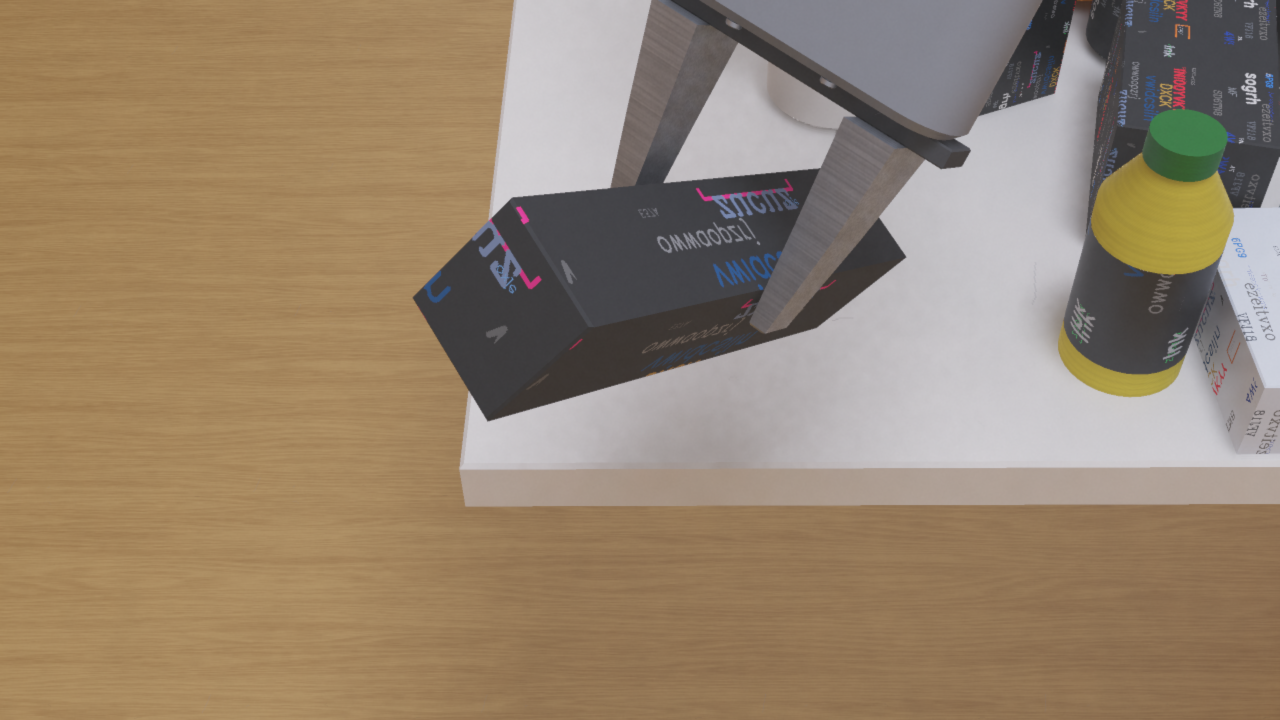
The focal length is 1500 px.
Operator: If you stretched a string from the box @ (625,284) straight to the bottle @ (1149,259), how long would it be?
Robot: 31.1 cm
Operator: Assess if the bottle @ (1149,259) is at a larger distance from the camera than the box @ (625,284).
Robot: yep
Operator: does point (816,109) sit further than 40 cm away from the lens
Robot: yep
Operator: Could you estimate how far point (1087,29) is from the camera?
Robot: 84.6 cm
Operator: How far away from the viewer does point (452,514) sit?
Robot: 176.6 cm
